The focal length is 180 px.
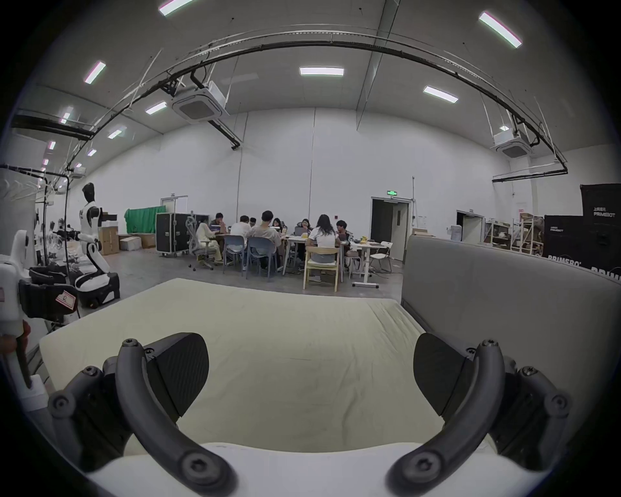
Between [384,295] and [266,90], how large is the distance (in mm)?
6764

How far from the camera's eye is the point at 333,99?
504.0 cm

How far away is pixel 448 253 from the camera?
732 mm

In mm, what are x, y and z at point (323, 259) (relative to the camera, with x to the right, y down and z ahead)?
(217, 183, 2996)

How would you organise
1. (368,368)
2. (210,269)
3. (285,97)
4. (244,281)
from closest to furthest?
1. (368,368)
2. (244,281)
3. (210,269)
4. (285,97)

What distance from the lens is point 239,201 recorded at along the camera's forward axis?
20.123ft

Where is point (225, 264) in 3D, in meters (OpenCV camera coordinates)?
(-2.044, 0.390, 4.164)

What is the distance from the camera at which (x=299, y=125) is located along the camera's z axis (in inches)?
224.52

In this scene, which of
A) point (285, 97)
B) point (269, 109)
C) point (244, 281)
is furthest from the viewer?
point (269, 109)

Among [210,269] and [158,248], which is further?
[158,248]

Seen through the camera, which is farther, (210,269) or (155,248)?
(155,248)

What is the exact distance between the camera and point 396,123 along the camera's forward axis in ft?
17.893

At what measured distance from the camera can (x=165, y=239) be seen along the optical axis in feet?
14.029

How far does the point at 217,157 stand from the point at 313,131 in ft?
12.287

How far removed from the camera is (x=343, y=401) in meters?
0.448

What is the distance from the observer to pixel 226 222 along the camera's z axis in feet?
20.485

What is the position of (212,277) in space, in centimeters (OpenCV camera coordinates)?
(-189.5, 55.1, 323.9)

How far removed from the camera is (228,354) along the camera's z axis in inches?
24.90

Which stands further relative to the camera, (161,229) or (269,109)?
(269,109)

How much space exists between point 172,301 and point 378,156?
266.92 inches

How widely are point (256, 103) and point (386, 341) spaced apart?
7644 millimetres

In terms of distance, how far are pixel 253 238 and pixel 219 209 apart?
4024 mm

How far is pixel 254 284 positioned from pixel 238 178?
4.626 metres
